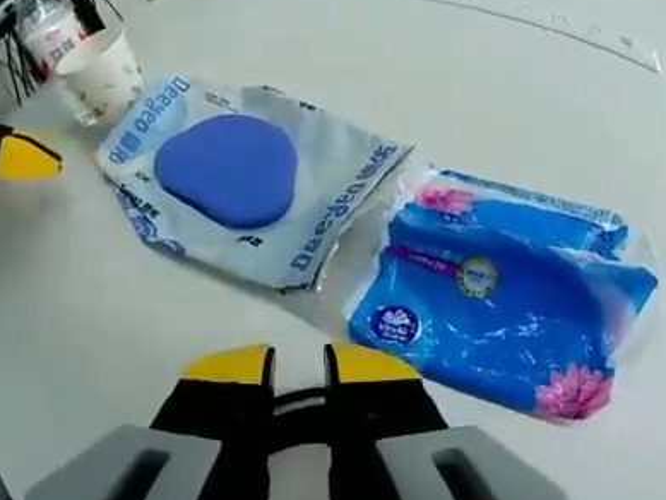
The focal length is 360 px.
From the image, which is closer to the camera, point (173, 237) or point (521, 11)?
point (173, 237)

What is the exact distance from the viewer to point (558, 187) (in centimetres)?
18.0

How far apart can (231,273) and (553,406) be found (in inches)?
6.48

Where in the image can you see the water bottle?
[41,19]

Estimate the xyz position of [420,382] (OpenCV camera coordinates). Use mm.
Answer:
(24, 36, 92)

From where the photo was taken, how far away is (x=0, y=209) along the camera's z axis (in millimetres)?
244

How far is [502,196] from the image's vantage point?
178 mm

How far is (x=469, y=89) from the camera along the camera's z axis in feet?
0.748

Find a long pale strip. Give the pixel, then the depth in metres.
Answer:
[531, 17], 0.270 metres

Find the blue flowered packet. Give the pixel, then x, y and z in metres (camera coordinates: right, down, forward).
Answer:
(504, 314), at (0.075, 0.031, 0.145)

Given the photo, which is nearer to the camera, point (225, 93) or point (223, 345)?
point (223, 345)

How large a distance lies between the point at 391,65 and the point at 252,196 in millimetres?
156

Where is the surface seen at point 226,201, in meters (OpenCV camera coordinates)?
(-0.059, -0.027, 0.195)

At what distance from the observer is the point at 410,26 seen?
11.07 inches

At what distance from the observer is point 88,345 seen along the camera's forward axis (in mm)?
171

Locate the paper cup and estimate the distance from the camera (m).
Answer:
[98,77], 0.202 m

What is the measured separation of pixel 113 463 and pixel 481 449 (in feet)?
0.226

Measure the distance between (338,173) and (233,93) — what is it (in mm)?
114

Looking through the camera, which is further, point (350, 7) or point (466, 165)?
point (350, 7)

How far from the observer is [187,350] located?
0.545ft

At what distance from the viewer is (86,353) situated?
0.168 metres
